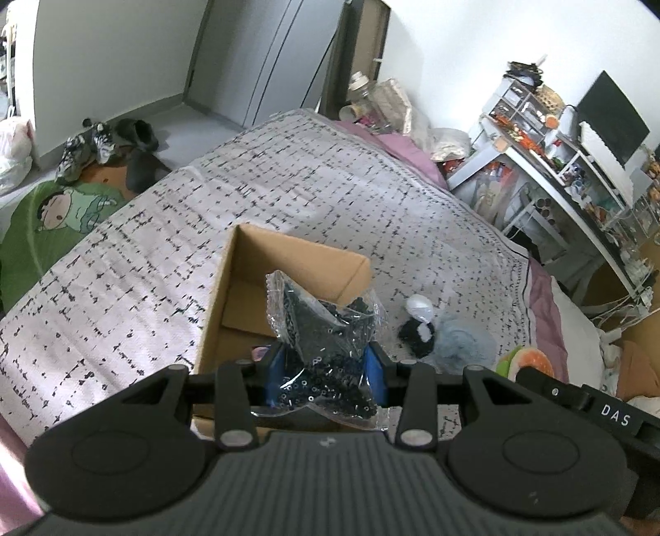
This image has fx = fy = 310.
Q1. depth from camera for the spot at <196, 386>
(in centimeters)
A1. 8.6

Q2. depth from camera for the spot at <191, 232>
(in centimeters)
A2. 38.9

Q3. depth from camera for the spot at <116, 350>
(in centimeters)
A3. 26.2

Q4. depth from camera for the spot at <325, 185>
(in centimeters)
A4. 57.1

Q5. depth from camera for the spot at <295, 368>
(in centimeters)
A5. 13.4

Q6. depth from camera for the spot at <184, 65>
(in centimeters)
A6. 121.6

